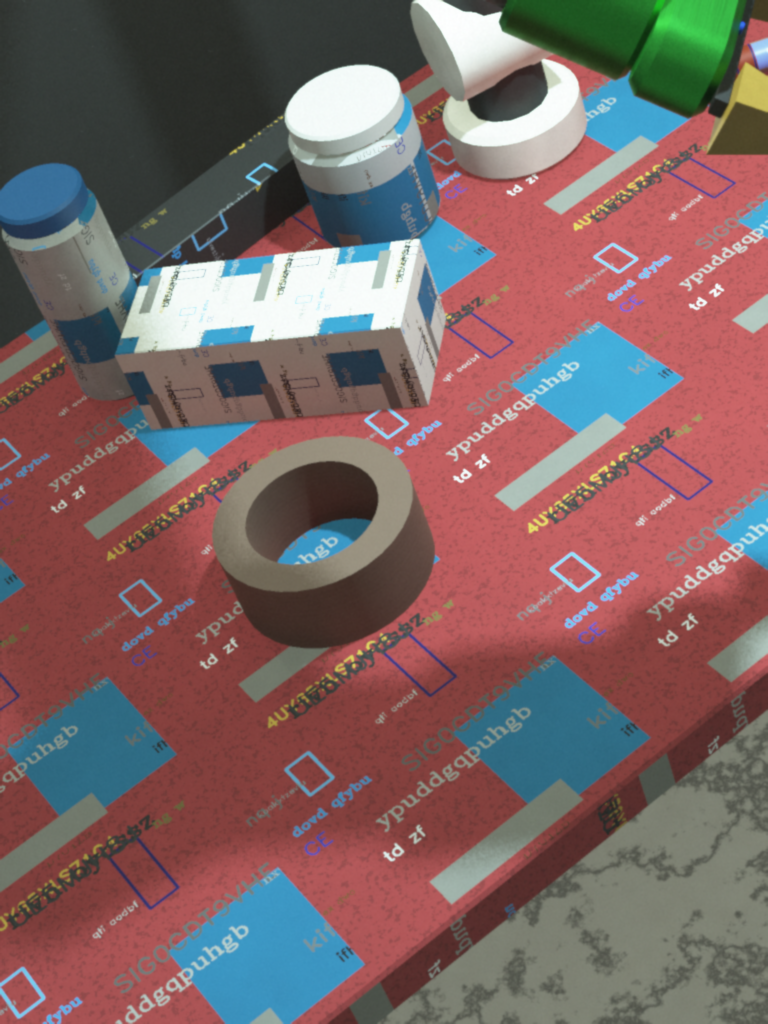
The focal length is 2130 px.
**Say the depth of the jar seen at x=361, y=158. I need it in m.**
1.32

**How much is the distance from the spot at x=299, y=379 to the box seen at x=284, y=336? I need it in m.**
0.03

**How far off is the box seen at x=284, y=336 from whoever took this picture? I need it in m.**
1.24

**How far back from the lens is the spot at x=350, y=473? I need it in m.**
1.19

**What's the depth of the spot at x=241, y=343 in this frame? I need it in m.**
1.25

